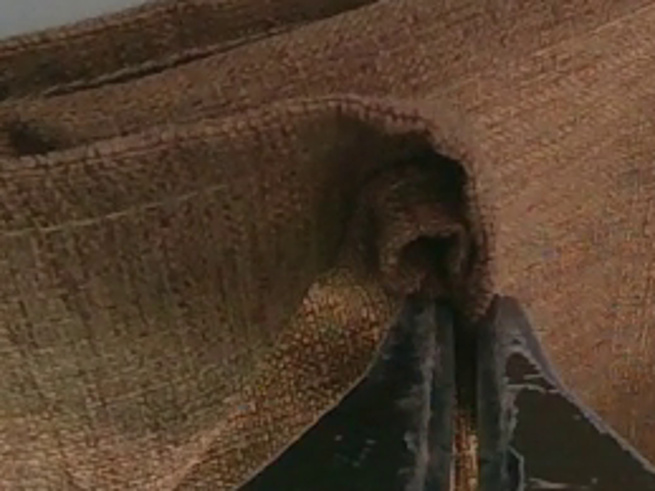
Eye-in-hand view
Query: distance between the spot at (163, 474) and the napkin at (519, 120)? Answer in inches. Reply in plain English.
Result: My estimate is 2.8 inches.
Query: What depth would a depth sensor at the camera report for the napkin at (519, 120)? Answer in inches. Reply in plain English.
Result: I'd say 6.3 inches.
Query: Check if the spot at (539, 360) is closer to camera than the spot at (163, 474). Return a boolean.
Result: True
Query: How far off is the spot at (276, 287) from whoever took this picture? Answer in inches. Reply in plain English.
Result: That's 5.7 inches.
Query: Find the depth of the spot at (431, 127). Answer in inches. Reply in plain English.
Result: It's 5.4 inches away.
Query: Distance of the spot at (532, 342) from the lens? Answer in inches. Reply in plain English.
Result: Maybe 4.7 inches.
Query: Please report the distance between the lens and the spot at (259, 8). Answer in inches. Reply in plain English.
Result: Roughly 5.6 inches.
